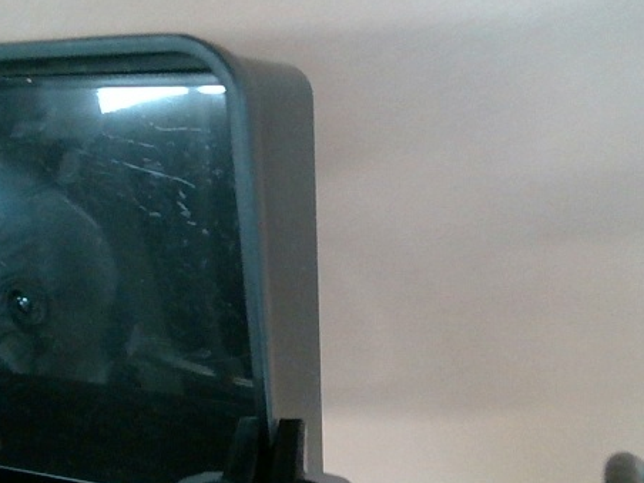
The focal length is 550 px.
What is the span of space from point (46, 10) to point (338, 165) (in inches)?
7.21

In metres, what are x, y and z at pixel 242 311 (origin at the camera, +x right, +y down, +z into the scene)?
(-0.035, 0.031, 0.240)

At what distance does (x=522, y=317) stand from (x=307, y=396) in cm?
23.6

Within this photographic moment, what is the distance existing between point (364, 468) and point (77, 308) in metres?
0.265

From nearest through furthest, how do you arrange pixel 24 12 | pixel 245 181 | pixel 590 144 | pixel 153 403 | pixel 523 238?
1. pixel 245 181
2. pixel 153 403
3. pixel 24 12
4. pixel 590 144
5. pixel 523 238

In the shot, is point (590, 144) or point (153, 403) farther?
point (590, 144)

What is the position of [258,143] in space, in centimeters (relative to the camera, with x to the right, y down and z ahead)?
(-1.5, -2.4, 13.3)

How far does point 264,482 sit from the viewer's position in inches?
5.58

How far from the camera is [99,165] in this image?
8.97 inches

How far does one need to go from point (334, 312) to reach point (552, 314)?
0.148m

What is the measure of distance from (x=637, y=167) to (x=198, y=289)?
273 mm

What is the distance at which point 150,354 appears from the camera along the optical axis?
0.258m

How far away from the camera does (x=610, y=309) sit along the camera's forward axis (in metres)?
0.376

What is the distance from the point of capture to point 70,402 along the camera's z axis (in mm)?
270

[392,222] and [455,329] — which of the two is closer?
[392,222]

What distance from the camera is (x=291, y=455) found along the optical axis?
0.448 ft

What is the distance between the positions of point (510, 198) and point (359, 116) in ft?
0.354

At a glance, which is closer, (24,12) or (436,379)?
(24,12)

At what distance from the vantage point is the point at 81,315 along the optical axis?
0.257m

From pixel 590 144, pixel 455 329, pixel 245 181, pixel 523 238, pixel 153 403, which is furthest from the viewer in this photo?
pixel 455 329

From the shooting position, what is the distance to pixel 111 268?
0.807 ft

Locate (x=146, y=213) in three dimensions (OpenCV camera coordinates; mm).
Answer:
(-75, -12, 233)

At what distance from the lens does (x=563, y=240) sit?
0.355 m
